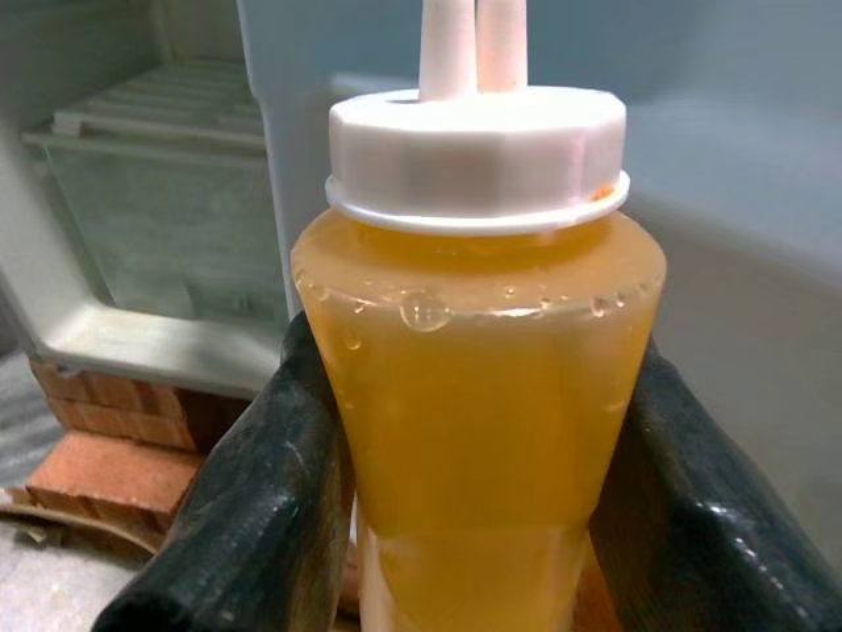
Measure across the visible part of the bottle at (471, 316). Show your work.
Physical span ≈ 4.1 cm
Endpoints: (307, 316), (654, 316)
Span in pixels = 654 - 307 = 347 px
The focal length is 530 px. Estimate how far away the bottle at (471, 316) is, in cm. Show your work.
Depth = focal length * physical span / span in pixels = 530 * 4.1 / 347 = 6.3 cm
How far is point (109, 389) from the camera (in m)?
0.662
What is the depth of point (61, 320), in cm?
62.2
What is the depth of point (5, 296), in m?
0.567
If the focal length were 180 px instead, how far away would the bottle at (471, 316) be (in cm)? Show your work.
Depth = focal length * physical span / span in pixels = 180 * 4.1 / 347 = 2.1 cm
